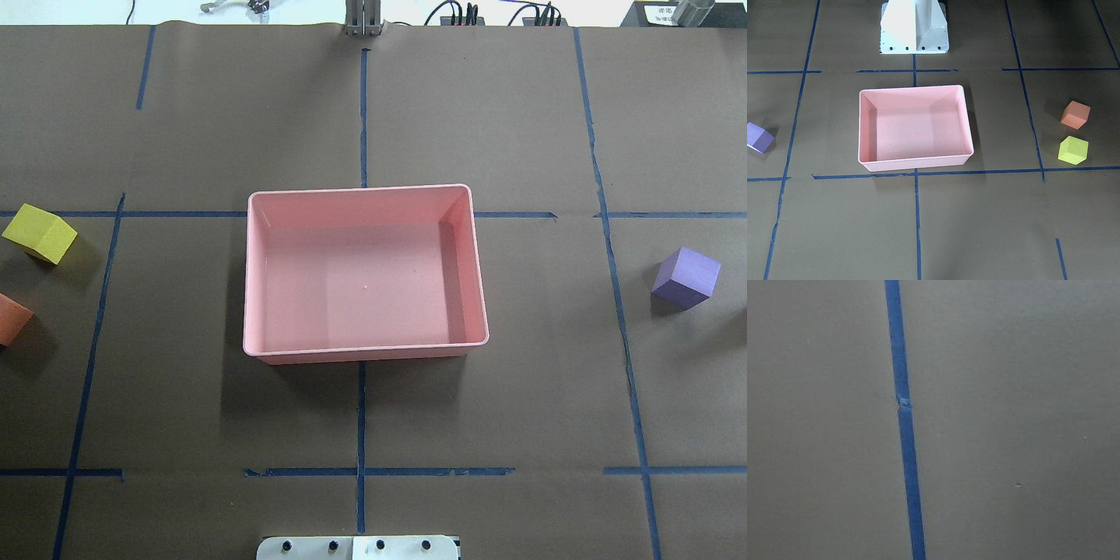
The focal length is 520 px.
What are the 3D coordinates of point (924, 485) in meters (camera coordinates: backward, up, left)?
(-0.384, -0.048, 0.007)

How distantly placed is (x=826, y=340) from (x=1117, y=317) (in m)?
0.211

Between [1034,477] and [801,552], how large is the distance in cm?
18.0

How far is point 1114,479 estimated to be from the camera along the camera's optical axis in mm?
396

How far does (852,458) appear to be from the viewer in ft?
1.237

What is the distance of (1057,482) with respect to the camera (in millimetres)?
392

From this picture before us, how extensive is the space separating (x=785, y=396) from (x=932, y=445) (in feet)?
0.365

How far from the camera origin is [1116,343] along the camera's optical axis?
0.383 meters

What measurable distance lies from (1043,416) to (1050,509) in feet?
0.231

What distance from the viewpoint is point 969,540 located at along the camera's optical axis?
15.43 inches

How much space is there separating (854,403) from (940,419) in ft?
0.205

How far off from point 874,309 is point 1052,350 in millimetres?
131

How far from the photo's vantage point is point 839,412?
372mm

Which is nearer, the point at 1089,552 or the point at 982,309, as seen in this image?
the point at 982,309

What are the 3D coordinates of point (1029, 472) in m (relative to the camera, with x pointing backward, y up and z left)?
(-0.389, -0.039, -0.071)

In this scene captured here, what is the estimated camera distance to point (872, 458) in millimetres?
378

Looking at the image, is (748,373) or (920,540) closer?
(748,373)

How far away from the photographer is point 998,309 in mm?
372

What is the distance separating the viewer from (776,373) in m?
0.365

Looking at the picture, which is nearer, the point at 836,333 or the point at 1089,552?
the point at 836,333

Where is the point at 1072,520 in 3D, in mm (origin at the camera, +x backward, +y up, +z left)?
(-397, -75, -104)
